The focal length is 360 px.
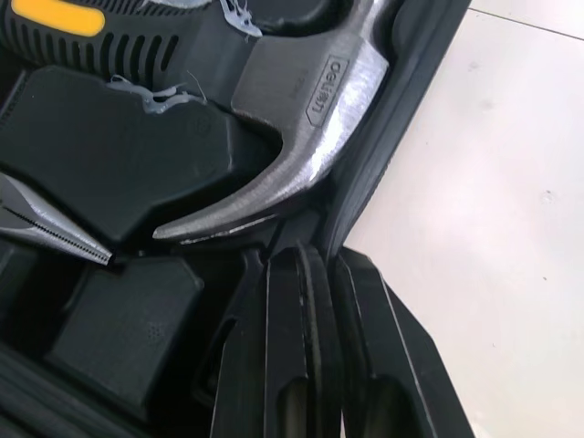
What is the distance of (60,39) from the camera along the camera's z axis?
0.122 meters

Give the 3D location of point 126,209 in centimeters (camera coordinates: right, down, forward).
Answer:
(-4.9, -0.3, 10.4)

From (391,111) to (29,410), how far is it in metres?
0.122

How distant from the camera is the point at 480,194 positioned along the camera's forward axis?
5.04 inches

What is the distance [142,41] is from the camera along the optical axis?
0.114 metres

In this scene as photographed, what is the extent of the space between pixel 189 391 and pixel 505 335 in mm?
98

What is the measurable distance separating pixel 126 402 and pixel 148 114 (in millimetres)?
82

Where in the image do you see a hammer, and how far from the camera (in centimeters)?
(301, 119), 9.6 centimeters

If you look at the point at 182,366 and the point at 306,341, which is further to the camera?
the point at 182,366

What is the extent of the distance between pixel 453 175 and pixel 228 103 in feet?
0.275

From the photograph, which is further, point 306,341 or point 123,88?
point 123,88

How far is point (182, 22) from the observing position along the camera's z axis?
0.368 ft

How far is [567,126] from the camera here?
13.2cm

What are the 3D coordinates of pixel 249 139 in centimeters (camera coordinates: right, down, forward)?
(-1.3, -2.4, 10.6)

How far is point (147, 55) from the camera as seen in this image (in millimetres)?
112

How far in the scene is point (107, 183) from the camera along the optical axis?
0.350ft

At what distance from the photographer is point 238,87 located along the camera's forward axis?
106 mm

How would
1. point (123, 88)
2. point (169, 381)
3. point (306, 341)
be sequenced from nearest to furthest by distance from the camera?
point (306, 341), point (169, 381), point (123, 88)
